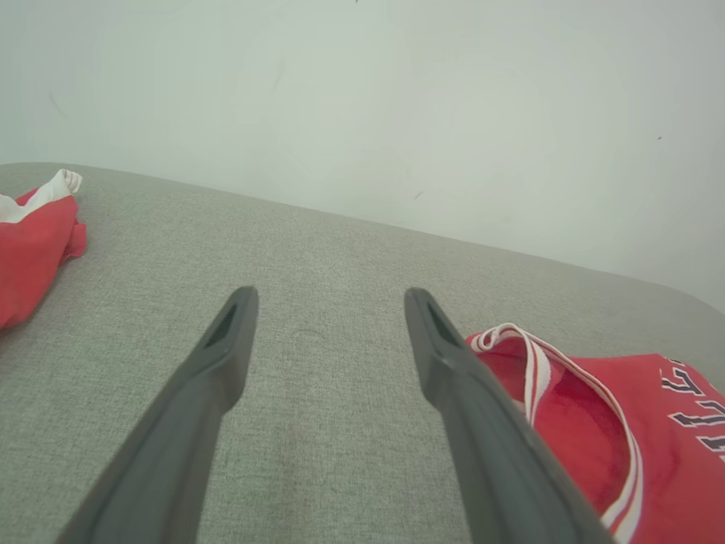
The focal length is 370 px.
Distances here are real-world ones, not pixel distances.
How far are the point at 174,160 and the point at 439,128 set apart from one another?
433 millimetres

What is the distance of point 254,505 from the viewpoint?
15.6 centimetres

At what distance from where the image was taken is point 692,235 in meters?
0.81

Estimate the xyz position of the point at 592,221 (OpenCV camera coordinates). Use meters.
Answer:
(0.443, -0.098, 0.753)

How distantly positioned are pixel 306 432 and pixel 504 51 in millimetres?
616

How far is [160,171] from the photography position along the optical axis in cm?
57.0

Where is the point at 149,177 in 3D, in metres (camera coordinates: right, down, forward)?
(-0.260, -0.116, 0.421)

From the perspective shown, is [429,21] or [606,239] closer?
[429,21]

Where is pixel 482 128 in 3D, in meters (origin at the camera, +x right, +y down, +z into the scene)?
(0.195, -0.235, 0.628)

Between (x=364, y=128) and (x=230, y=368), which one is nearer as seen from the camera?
(x=230, y=368)

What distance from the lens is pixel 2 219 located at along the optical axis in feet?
0.65

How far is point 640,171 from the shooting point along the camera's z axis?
0.71 meters

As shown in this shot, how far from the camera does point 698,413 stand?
0.793 feet

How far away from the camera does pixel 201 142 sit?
1.843ft

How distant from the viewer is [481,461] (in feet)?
0.21

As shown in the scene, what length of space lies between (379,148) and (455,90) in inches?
5.54

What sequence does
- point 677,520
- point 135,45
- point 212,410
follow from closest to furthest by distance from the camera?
point 212,410 < point 677,520 < point 135,45

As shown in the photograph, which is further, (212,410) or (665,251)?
(665,251)

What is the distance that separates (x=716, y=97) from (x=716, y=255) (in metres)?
0.36

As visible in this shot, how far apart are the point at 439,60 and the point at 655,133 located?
415mm

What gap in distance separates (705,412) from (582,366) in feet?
0.27

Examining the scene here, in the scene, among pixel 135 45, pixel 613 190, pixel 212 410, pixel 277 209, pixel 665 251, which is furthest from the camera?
pixel 665 251

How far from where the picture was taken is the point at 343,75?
0.55m
